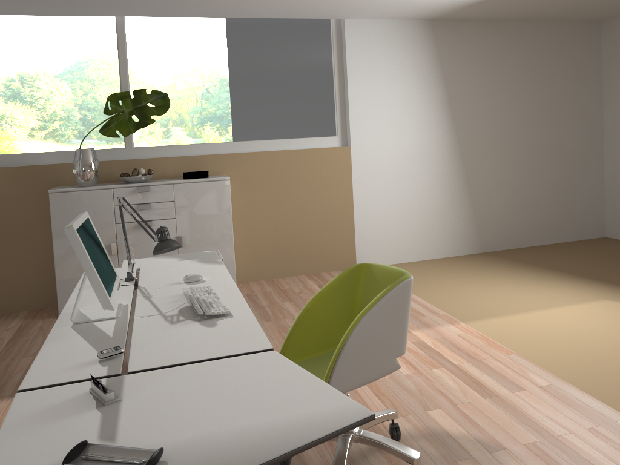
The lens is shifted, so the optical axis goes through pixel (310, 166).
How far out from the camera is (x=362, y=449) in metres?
2.40

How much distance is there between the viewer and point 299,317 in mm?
2330

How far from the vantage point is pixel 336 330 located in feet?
8.04

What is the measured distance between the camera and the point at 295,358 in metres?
2.31

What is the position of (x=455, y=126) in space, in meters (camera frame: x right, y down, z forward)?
(1.62, -0.45, 5.94)

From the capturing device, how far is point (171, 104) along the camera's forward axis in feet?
17.0

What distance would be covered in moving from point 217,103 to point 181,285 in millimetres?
2868

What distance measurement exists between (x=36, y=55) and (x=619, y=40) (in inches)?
247

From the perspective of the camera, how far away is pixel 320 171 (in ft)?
18.1

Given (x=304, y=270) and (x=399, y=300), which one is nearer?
(x=399, y=300)

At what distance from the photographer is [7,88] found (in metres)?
4.79

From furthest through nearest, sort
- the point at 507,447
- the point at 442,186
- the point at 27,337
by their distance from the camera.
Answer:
the point at 442,186 > the point at 27,337 > the point at 507,447

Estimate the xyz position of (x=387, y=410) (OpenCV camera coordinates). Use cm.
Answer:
(36, 113, 248)

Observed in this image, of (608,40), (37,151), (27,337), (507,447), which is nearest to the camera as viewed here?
(507,447)

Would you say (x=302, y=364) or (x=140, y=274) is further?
(x=140, y=274)

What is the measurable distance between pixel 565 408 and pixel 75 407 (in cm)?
231

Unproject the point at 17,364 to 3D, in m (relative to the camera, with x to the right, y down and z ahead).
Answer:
(-1.96, 1.33, 3.58)

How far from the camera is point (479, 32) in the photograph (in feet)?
19.6

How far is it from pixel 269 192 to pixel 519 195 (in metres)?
2.98

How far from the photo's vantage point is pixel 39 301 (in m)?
4.82

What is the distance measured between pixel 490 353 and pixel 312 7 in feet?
10.9

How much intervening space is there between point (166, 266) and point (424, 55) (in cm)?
381

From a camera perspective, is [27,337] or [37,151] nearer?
[27,337]
